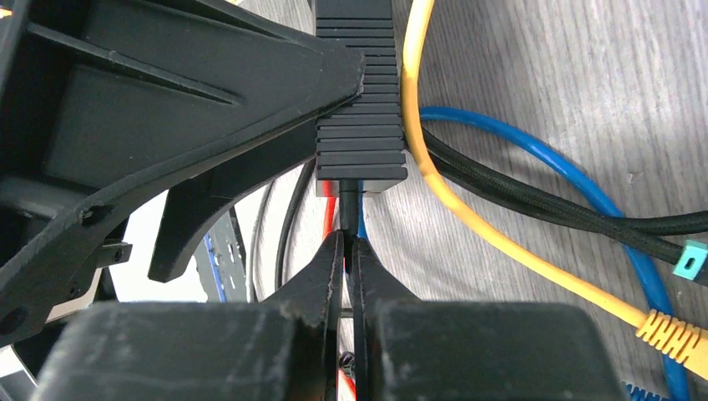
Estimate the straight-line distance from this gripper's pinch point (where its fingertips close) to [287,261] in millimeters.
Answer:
162

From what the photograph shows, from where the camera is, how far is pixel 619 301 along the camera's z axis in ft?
0.430

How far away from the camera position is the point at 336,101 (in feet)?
0.339

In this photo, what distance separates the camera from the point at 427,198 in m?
0.195

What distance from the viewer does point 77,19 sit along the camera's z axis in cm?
9.5

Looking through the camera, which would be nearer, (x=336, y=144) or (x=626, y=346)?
(x=336, y=144)

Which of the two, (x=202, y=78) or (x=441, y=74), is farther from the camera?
(x=441, y=74)

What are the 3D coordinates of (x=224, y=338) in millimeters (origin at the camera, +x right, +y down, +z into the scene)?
(-12, 12, 32)

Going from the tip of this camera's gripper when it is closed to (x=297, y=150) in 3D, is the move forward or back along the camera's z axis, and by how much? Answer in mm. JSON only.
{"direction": "forward", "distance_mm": 20}

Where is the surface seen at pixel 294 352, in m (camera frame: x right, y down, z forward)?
(-0.007, 0.016, 0.039)

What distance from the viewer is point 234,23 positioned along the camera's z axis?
0.101 metres

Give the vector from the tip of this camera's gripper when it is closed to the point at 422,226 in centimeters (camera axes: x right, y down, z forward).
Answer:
(4.0, -0.3, 5.1)

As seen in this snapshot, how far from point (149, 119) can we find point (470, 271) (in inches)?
6.15

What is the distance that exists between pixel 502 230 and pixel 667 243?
6.3 centimetres

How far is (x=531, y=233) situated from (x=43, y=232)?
171 mm

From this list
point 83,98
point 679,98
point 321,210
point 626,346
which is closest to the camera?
point 83,98

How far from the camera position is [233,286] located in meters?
0.377

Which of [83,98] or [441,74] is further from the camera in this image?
[441,74]

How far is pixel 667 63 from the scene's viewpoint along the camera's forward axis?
0.120 m

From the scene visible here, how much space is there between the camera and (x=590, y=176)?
14.1cm

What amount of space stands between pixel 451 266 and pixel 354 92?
12.2 cm

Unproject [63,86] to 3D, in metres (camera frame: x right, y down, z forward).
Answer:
(-0.078, -0.031, 0.095)

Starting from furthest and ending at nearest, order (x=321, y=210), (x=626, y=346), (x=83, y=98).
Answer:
(x=321, y=210)
(x=626, y=346)
(x=83, y=98)

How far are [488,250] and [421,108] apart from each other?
3.08 inches

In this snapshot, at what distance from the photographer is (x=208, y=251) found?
39.4 cm

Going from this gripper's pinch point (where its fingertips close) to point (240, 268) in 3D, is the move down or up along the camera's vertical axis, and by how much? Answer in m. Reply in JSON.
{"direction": "down", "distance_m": 0.049}

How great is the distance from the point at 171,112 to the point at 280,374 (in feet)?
0.285
